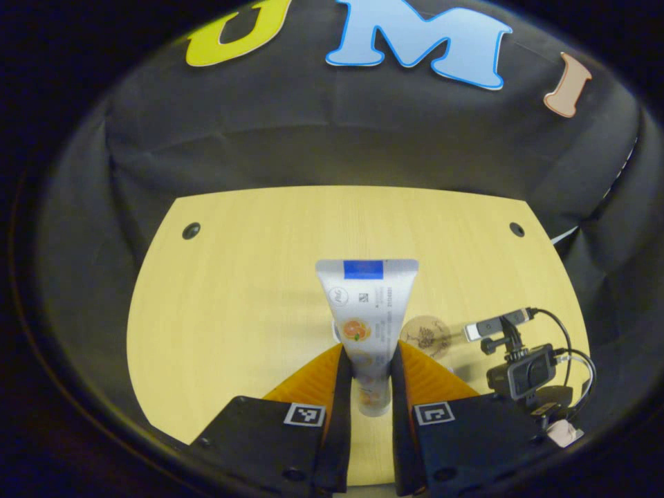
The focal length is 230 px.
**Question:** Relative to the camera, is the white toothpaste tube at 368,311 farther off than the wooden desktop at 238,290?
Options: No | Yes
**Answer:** No

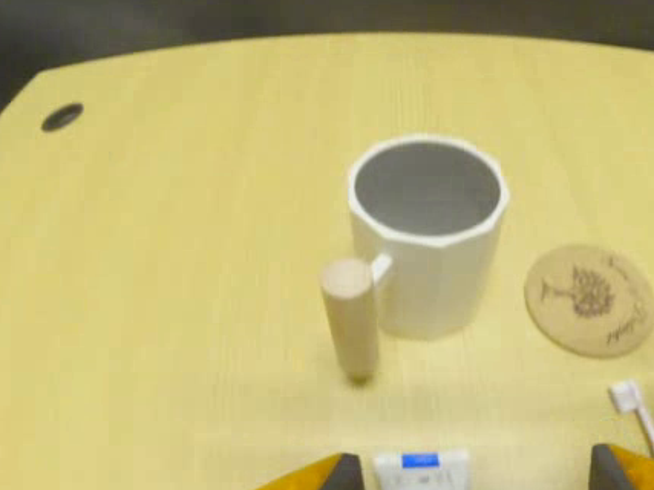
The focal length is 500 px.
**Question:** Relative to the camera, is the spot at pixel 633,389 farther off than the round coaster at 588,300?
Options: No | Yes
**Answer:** No

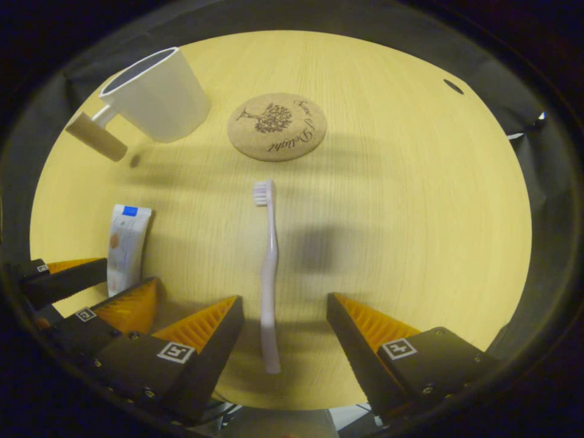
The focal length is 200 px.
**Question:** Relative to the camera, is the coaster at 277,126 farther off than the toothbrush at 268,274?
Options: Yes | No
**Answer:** Yes

